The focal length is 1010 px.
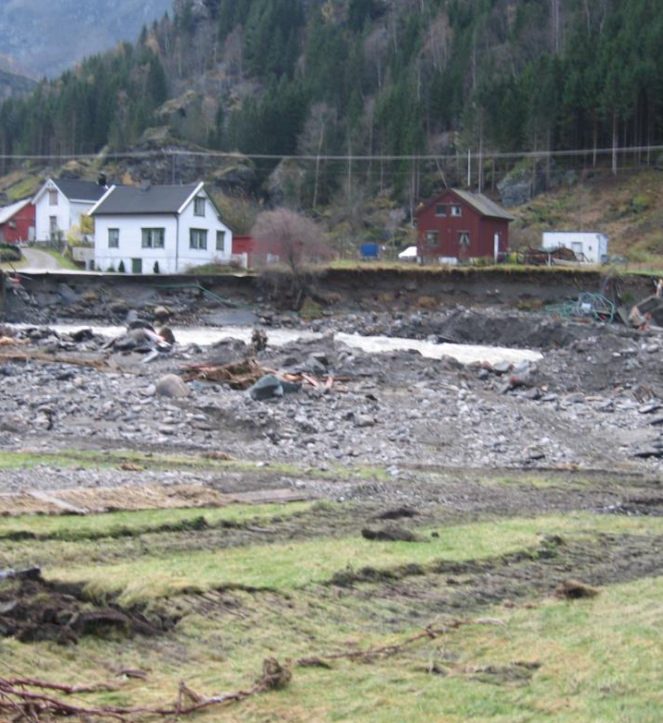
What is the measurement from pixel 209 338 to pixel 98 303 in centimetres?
1092

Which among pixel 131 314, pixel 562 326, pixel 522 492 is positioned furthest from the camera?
pixel 131 314

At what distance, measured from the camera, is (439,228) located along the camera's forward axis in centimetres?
6769

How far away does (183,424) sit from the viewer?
2074 cm

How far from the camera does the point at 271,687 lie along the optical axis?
678 centimetres

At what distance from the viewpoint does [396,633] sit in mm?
8040

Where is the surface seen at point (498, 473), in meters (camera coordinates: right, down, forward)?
(2.90, 1.94, 17.50)

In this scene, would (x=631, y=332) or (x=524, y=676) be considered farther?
(x=631, y=332)

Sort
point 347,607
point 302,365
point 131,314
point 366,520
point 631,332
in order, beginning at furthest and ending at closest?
point 131,314
point 631,332
point 302,365
point 366,520
point 347,607

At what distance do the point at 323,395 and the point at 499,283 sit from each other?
3295 centimetres

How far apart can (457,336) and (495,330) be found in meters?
1.84

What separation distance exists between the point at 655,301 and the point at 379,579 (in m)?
37.0

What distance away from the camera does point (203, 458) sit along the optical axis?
58.0 feet

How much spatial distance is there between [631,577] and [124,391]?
618 inches

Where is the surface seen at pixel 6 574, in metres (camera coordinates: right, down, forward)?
(-2.66, 1.75, 8.32)

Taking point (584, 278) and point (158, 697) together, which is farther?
point (584, 278)

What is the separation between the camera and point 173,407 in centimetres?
2193

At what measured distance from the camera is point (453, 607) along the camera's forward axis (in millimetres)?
8800

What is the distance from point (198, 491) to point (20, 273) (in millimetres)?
41740

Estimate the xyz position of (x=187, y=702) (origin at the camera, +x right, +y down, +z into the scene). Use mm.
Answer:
(-910, 2159, 6418)

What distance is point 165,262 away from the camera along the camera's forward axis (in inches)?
2583

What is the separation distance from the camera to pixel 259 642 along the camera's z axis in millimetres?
7703

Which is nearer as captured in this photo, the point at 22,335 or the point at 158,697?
the point at 158,697
